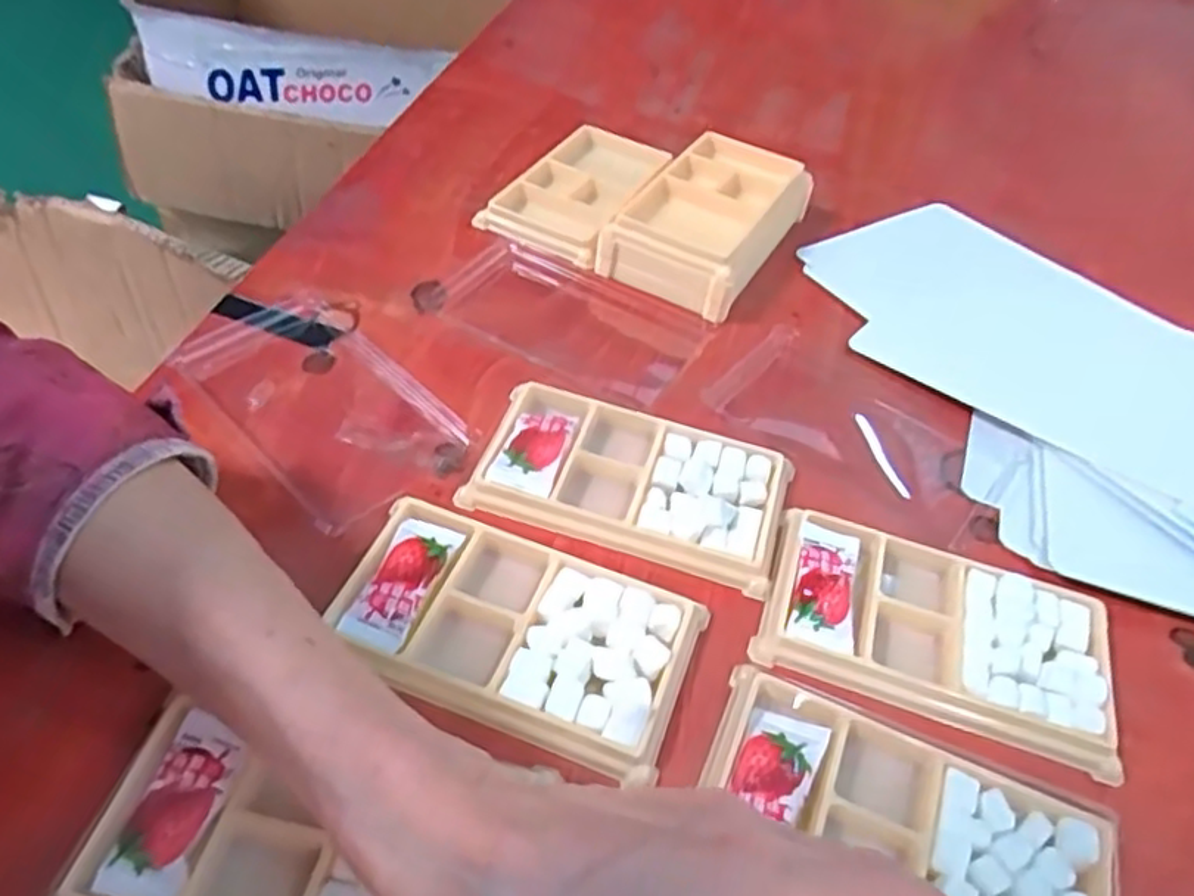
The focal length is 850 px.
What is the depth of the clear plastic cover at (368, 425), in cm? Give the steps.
Edge pixels: (225, 294), (405, 490)
Physical size ≈ 12.5 cm
Size in pixels = √((405 - 225)² + (490 - 294)²) = 266 px
Depth = focal length · physical size / size in pixels = 850 · 12.5 / 266 = 39.9 cm
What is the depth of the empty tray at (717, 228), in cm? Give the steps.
Edge pixels: (759, 147), (648, 293)
Physical size ≈ 11.1 cm
Size in pixels = √((759 - 648)² + (293 - 147)²) = 183 px
Depth = focal length · physical size / size in pixels = 850 · 11.1 / 183 = 51.6 cm
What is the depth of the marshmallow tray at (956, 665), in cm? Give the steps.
Edge pixels: (773, 579), (1114, 698)
Physical size ≈ 14.4 cm
Size in pixels = √((1114 - 773)² + (698 - 579)²) = 361 px
Depth = focal length · physical size / size in pixels = 850 · 14.4 / 361 = 33.9 cm
